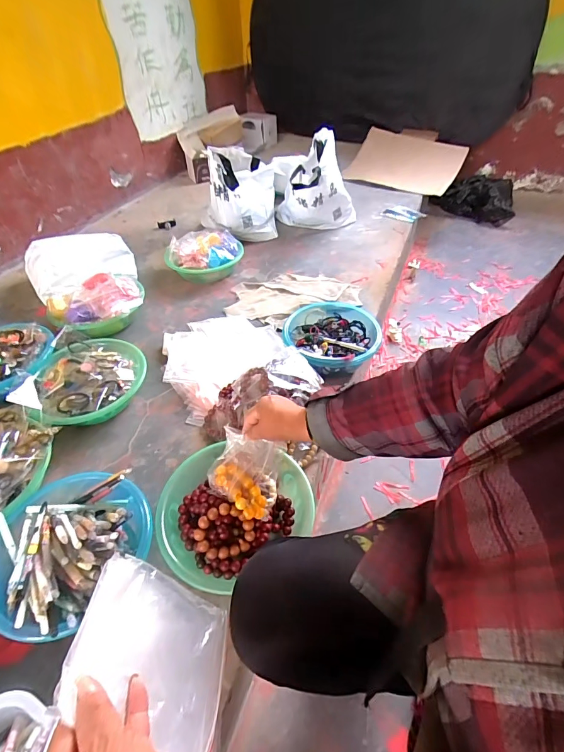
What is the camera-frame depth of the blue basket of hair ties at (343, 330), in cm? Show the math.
Edge pixels: (282, 338), (382, 338)
Real size across the line of sight: about 24.4 cm
Size in pixels = 382 - 282 = 100 px
Focal length: about 370 px
Depth = focal length * real size / size in pixels = 370 * 24.4 / 100 = 90.3 cm
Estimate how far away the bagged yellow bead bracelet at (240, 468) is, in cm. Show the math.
Edge pixels: (271, 441), (245, 518)
Real size across the line of sight: about 12.7 cm
Size in pixels = sqrt((271 - 245)^2 + (518 - 441)^2) = 81 px
Depth = focal length * real size / size in pixels = 370 * 12.7 / 81 = 58.0 cm
